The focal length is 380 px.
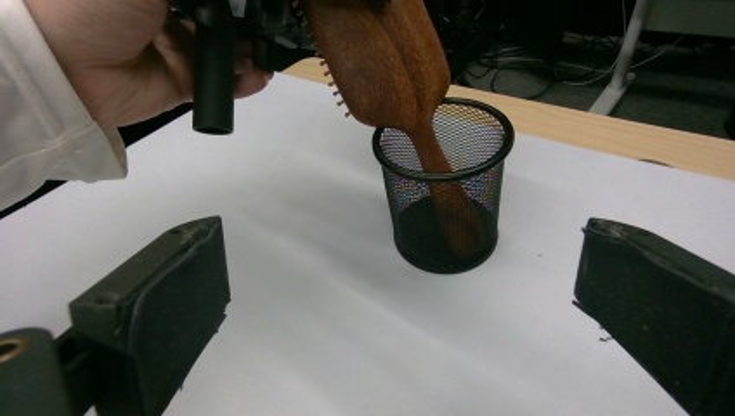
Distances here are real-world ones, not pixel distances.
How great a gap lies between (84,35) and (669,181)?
409 millimetres

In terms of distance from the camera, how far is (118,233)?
1.250 feet

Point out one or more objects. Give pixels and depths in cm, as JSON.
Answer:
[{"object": "brush", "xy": [382, 59], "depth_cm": 24.1}, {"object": "cup", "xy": [446, 184], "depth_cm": 21.9}]

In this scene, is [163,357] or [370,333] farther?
[370,333]

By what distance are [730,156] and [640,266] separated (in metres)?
0.400

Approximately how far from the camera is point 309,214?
1.164ft

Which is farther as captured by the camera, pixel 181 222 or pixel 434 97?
pixel 181 222

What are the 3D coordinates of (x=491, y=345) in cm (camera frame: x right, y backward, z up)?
(8.0, -24.0, -8.9)

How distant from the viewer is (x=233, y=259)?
0.330m

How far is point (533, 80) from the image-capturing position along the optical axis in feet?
5.379

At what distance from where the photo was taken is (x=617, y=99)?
1377 millimetres

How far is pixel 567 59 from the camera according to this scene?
1.717 meters

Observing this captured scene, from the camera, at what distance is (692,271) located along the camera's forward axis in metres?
0.062

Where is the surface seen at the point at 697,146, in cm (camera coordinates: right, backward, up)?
(32.1, -36.2, 5.9)

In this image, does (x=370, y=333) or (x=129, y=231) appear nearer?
(x=370, y=333)

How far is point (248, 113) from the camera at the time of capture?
516 millimetres

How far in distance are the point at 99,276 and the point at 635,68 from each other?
1930 millimetres

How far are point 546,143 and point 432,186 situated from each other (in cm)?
20.9
